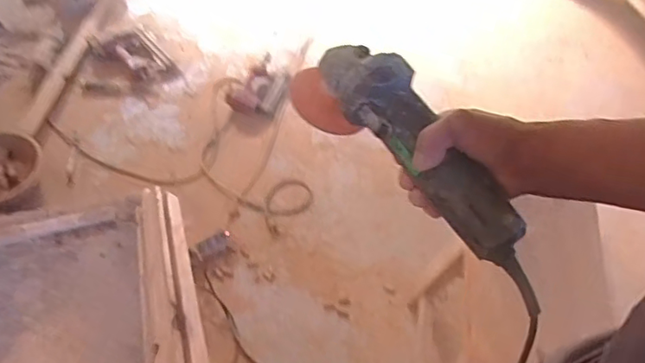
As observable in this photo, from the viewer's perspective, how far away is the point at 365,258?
5.400 ft

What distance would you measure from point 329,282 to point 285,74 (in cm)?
83.9

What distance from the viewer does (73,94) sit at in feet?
6.37

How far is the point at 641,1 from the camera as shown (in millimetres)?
1894

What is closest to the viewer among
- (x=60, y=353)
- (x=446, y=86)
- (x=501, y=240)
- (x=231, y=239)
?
(x=501, y=240)

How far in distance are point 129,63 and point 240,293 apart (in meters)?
0.96

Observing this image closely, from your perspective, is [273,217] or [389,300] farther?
[273,217]

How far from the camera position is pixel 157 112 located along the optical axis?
6.333ft

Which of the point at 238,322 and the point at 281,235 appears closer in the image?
the point at 238,322

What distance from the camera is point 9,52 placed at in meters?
2.02

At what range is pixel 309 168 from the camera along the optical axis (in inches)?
71.10

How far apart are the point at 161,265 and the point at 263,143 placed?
1.32m

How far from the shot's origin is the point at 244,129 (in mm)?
1931

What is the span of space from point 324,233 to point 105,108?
89.2cm

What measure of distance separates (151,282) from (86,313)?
16.4cm

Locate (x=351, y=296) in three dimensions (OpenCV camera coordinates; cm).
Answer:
(7.9, 31.3, 154.8)

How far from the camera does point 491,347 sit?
0.92m

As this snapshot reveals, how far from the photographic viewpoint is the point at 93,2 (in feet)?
7.44

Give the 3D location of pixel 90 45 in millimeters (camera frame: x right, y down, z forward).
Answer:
(-829, -486, 2027)

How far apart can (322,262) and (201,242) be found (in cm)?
35.1

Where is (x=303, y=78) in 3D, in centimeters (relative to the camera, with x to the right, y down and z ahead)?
(-2.0, -10.9, 60.0)

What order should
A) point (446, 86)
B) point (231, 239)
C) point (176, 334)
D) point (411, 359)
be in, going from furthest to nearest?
point (446, 86), point (231, 239), point (411, 359), point (176, 334)

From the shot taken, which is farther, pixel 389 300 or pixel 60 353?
pixel 389 300
